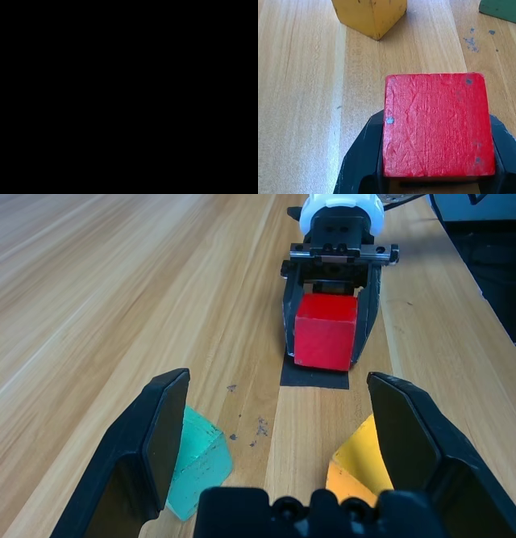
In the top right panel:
For my lab report, what is the width of the red block at (436, 124)?
a) 7.9 centimeters
b) 0.8 centimeters
c) 1.7 centimeters
d) 3.7 centimeters
d)
What depth would a depth sensor at the camera report for the red block at (436, 124)?
a) 8.0 centimeters
b) 3.9 centimeters
a)
